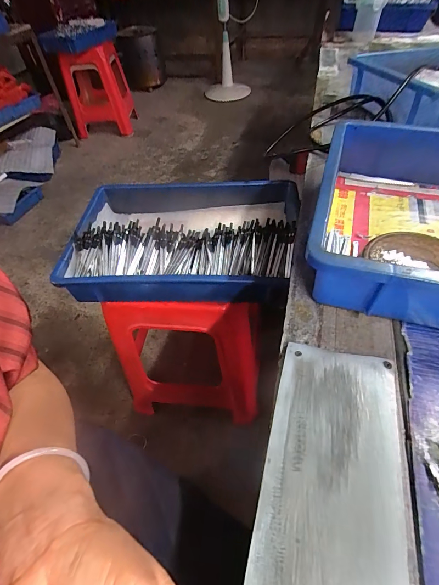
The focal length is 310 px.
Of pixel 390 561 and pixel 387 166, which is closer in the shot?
pixel 390 561

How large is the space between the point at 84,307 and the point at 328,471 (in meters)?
1.059

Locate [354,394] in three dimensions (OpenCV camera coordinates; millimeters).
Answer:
(112, 84, 256)

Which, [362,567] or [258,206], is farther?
[258,206]

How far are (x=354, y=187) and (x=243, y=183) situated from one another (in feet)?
0.822

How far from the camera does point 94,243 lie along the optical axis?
53.8 cm

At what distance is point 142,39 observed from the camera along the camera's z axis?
186.3 centimetres

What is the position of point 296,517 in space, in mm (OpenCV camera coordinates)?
(51, 149, 205)

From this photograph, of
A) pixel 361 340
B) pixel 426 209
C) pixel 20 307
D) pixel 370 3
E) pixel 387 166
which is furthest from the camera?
pixel 370 3

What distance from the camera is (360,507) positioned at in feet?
0.677

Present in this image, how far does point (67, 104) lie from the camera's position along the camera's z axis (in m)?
1.721

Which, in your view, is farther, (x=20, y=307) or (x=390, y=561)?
(x=20, y=307)

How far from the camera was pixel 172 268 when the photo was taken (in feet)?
1.739

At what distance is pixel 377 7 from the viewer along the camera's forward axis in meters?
0.849

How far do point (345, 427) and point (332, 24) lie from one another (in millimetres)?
1314

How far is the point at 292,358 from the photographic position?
0.910ft

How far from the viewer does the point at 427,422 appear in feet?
0.802

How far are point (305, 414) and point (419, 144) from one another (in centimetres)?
40.2

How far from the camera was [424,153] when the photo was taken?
0.429 meters

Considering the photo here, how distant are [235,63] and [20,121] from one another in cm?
151.5

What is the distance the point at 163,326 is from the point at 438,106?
0.555m

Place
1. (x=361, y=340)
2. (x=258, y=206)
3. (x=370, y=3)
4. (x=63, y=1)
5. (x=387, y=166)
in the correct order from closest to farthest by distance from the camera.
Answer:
(x=361, y=340) → (x=387, y=166) → (x=258, y=206) → (x=370, y=3) → (x=63, y=1)

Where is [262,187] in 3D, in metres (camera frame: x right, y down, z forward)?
(0.088, -0.217, 0.635)
